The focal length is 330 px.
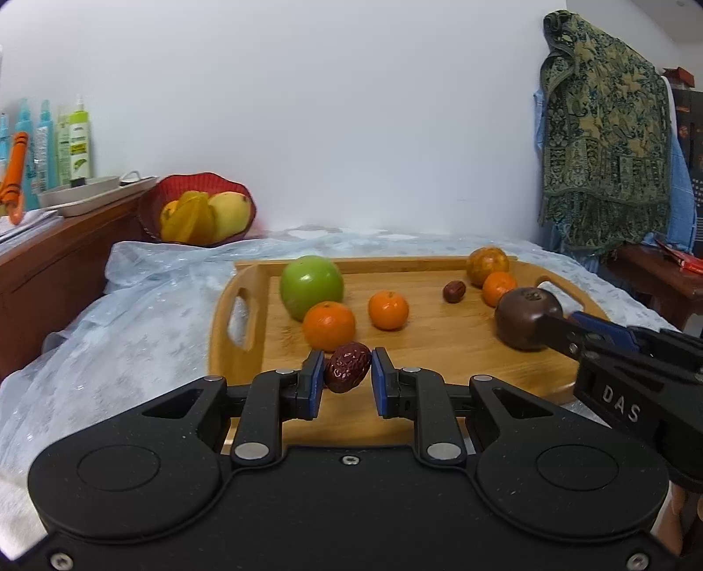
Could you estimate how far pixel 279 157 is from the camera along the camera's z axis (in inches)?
25.46

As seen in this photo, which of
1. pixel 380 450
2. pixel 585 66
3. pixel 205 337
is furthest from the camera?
pixel 585 66

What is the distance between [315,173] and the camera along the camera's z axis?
670 millimetres

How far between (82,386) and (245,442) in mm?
249

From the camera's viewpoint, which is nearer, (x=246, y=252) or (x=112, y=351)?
(x=112, y=351)

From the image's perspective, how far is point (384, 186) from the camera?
0.698 m

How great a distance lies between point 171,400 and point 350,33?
2.390 feet

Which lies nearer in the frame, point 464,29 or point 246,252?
point 246,252

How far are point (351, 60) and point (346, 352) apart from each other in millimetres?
655

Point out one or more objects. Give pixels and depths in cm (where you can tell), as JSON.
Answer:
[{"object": "mottled orange fruit", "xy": [488, 265], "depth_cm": 34.2}, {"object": "green apple", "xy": [312, 288], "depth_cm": 26.9}, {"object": "patterned cloth", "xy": [606, 132], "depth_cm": 58.7}, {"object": "dark purple fruit", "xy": [525, 319], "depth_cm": 24.1}, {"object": "wooden cabinet", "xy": [57, 259]}, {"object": "wooden stool", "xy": [659, 272]}]

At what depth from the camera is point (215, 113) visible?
1.929 feet

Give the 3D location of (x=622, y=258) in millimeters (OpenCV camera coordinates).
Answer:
(650, -44, 579)

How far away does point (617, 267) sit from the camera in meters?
0.596

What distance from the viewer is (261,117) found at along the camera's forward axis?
60.8cm

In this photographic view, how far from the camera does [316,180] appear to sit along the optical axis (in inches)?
26.63

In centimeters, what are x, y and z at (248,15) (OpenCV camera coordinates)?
(-21.5, -55.5, 50.5)

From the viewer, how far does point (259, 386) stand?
91 millimetres

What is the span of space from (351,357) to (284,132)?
60.7cm
